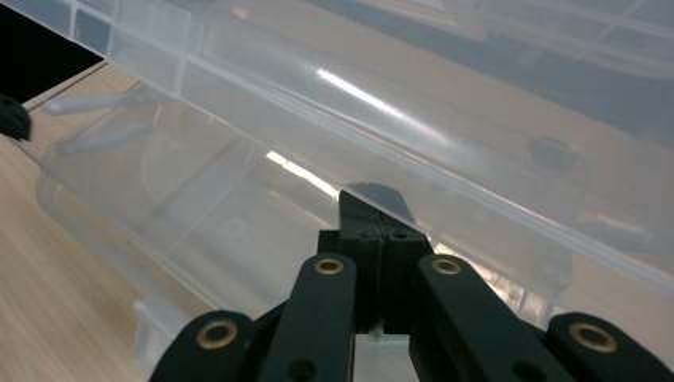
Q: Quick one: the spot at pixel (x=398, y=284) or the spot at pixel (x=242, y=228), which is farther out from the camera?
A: The spot at pixel (x=242, y=228), by depth.
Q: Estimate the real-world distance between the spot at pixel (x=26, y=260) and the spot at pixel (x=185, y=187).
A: That's roughly 14.6 cm.
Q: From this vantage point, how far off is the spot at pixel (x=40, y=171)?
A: Approximately 36.0 cm.
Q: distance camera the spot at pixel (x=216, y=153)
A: I'd say 37.2 cm.
